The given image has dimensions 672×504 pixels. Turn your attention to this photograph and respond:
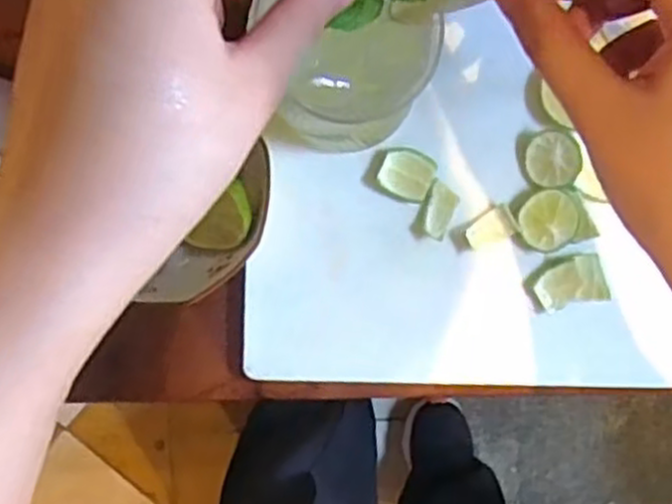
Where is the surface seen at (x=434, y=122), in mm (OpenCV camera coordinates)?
(54, -71, 420)

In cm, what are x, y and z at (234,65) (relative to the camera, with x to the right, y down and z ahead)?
(-2.6, -4.8, 20.1)

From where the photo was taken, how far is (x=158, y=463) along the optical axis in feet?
3.930

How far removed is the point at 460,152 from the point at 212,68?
0.823 ft

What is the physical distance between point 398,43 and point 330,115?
34 mm

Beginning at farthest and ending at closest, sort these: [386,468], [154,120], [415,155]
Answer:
[386,468]
[415,155]
[154,120]

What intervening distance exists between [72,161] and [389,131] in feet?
0.826

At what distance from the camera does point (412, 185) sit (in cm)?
41.9

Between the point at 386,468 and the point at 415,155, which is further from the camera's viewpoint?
the point at 386,468

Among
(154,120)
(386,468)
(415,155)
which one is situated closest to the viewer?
(154,120)

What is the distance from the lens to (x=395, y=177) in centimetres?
41.7

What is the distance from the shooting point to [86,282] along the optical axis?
0.186m

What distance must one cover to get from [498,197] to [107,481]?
98.6cm

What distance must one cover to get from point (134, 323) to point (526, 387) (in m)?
0.225

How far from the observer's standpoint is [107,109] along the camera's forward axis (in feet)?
0.609

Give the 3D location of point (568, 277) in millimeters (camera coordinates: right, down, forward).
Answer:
(130, 15, 426)

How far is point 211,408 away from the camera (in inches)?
46.67

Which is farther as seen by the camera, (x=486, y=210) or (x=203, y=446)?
(x=203, y=446)

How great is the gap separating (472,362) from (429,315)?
0.037m

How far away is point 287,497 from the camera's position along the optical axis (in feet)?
2.375

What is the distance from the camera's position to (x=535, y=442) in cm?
121.5

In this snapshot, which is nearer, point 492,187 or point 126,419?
point 492,187

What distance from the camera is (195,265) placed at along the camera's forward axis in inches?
16.13
